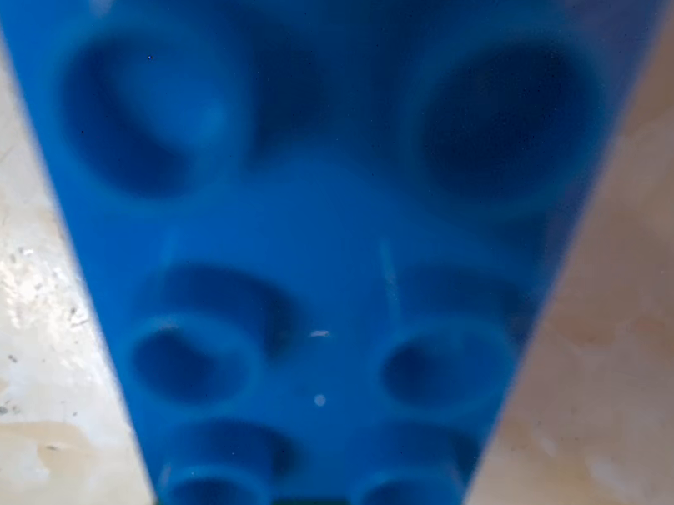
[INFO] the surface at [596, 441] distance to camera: 14 cm.
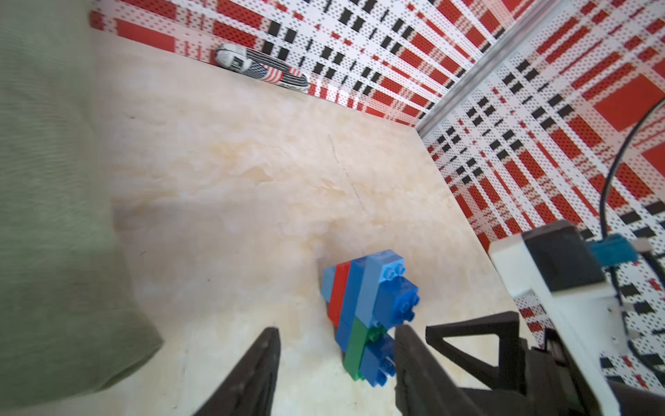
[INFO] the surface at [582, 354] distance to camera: 13 cm.
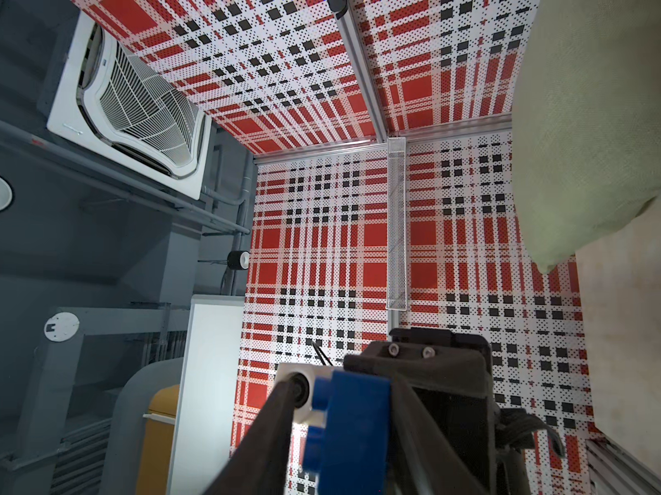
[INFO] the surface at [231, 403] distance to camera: 93 cm.
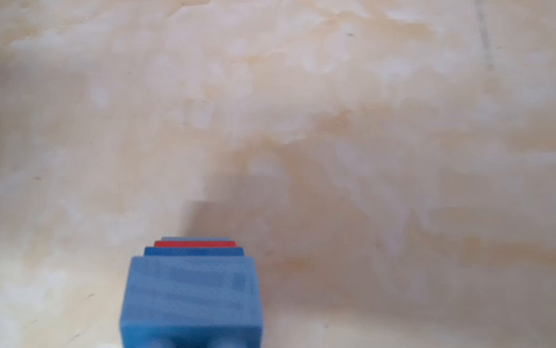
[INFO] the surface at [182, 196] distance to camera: 20 cm.
